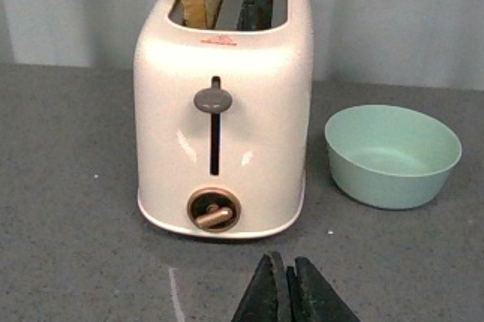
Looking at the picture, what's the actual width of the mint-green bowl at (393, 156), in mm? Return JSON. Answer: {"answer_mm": 113}
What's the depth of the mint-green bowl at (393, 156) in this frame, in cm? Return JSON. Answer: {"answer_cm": 58.3}
